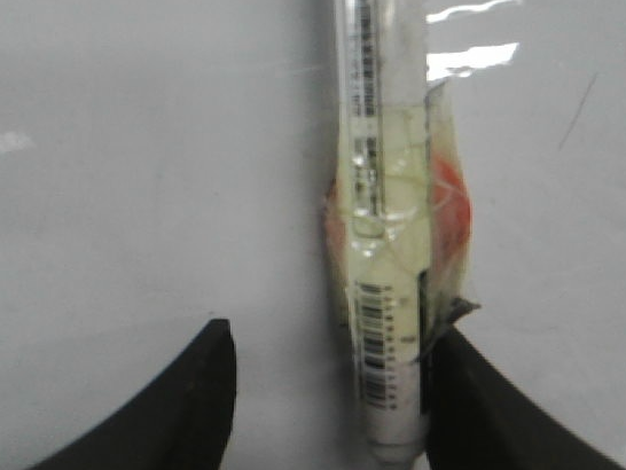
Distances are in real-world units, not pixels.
### what is distance between the point at (12, 302) and the point at (270, 230)
Use a full sentence.
The estimated distance from the point at (270, 230) to the point at (12, 302) is 5.6 cm.

### Can you measure the point at (175, 457) to the point at (25, 65)? Use a full sentence.
The 3D distance between the point at (175, 457) and the point at (25, 65) comes to 8.3 cm.

### Range to the point at (25, 65)? Use a full sentence.
The camera's distance to the point at (25, 65) comes out to 11.3 cm.

### Camera distance of the point at (12, 302)? Tell me briefly.
The point at (12, 302) is at a depth of 12.3 cm.

### Would you say the point at (360, 16) or the point at (270, 230) is farther from the camera? Use a full sentence.
Of the two, the point at (360, 16) and the point at (270, 230), the farther is the point at (270, 230).

### How much distance separates the camera from the point at (511, 463)? Use a full sentence.
From where the picture was taken, the point at (511, 463) is about 7.1 cm away.

